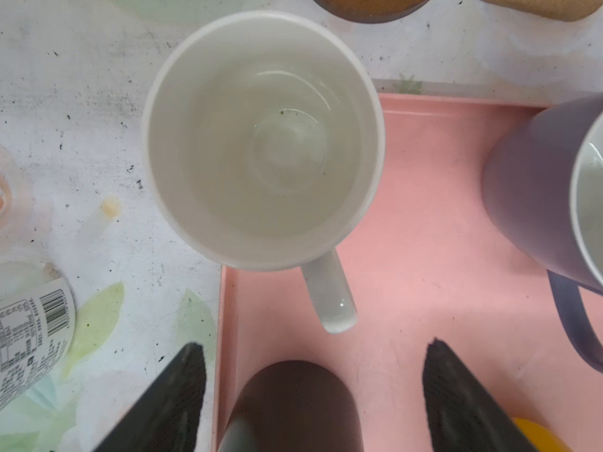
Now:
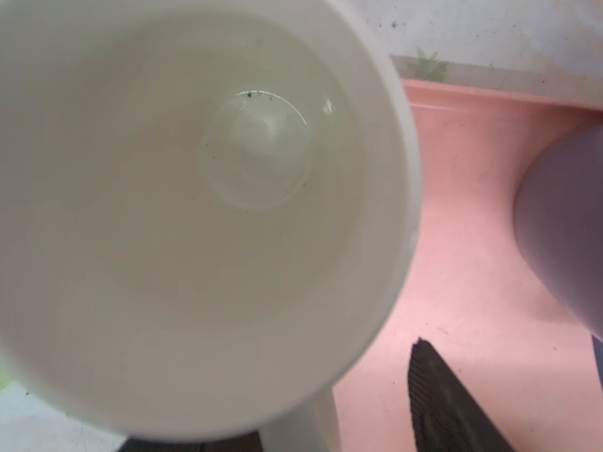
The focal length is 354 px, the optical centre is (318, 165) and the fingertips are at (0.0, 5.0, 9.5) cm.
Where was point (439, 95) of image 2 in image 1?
[417, 103]
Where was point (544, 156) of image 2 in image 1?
[499, 143]
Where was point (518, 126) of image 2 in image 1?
[478, 123]
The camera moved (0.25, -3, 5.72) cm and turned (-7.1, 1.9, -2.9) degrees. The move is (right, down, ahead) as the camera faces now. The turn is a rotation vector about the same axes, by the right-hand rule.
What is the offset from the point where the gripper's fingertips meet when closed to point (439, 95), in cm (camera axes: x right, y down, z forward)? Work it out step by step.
Same point in image 1: (417, 103)
Lens distortion: small
Without the rotation = (417, 103) rotated by (7.1, -1.9, 2.9) degrees = (411, 62)
Shift in y = 62 − 95 = -33 px
Pixels from centre = 62 − 165 = -103 px
Depth = (focal length × move down − pixels from centre × move ahead) ÷ shift = (354 × (-3) − (-103) × 5.72) ÷ (-33) = (-1062 − (-589.16)) ÷ (-33) = -472.84 ÷ (-33) = 14.3 cm
Right of the camera = (x − centre x) × depth ÷ focal length = (439 − 318) × 14.3 ÷ 354 = 4.9 cm
Down from the camera = (y − centre y) × depth ÷ focal length = (95 − 165) × 14.3 ÷ 354 = -2.8 cm
From the fingertips = (right, down, depth) − fingertips = (4.9, -2.8, 14.3) − (0.0, 5.0, 9.5) = (4.9, -7.8, 4.8) cm
Would the fingertips close on that exact spot? no
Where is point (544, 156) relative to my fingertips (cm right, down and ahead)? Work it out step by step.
Same point in image 1: (499, 143)
Lens distortion: small
Without the rotation = (499, 143) rotated by (7.1, -1.9, 2.9) degrees = (489, 108)
Shift in x = 489 − 544 = -55 px
Pixels from centre = 489 − 318 = 171 px
Depth = (focal length × move right − pixels from centre × move ahead) ÷ shift = (354 × 0.25 − 171 × 5.72) ÷ (-55) = (88.5 − 978.12) ÷ (-55) = -889.62 ÷ (-55) = 16.2 cm
Right of the camera = (x − centre x) × depth ÷ focal length = (544 − 318) × 16.2 ÷ 354 = 10.3 cm
Down from the camera = (y − centre y) × depth ÷ focal length = (156 − 165) × 16.2 ÷ 354 = -0.4 cm
From the fingertips = (right, down, depth) − fingertips = (10.3, -0.4, 16.2) − (0.0, 5.0, 9.5) = (10.3, -5.4, 6.7) cm
Would the fingertips close on that exact spot? no
